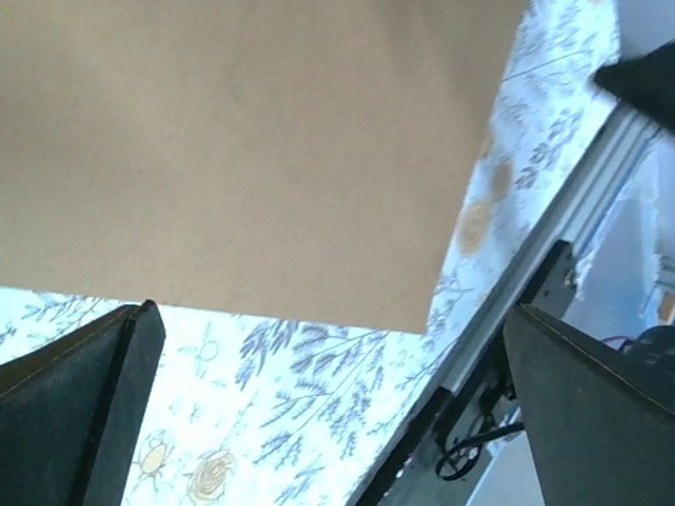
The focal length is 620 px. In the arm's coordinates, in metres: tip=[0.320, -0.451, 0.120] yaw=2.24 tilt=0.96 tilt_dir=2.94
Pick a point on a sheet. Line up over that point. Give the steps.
Sheet: at (283, 395)
Spot straight below the gripper: (118, 227)
Offset right in the picture: about 0.077 m
Offset up in the picture: about -0.106 m
Picture right, in the arm's axes = (cos(yaw), sin(yaw)) = (cos(2.24), sin(2.24)) = (-0.620, 0.784)
Picture up, in the arm's axes = (-sin(yaw), cos(yaw)) = (-0.784, -0.620)
Move = offset right * picture right + offset up * picture up = 0.077 * (-0.620, 0.784) + (-0.106) * (-0.784, -0.620) = (0.035, 0.126) m
New position = tip + move = (0.320, -0.451) + (0.035, 0.126) = (0.355, -0.325) m
Length of the move = sqrt(0.035^2 + 0.126^2) = 0.131 m
Lined up before the move (within 0.02 m)? 0.131 >= 0.02, so no
